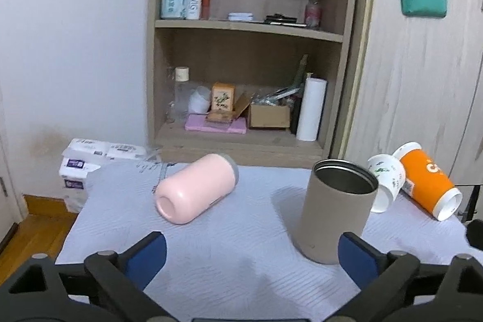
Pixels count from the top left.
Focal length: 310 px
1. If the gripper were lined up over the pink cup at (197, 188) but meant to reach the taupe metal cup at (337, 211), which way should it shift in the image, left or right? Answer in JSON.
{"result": "right"}
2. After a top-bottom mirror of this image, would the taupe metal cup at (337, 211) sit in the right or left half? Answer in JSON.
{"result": "right"}
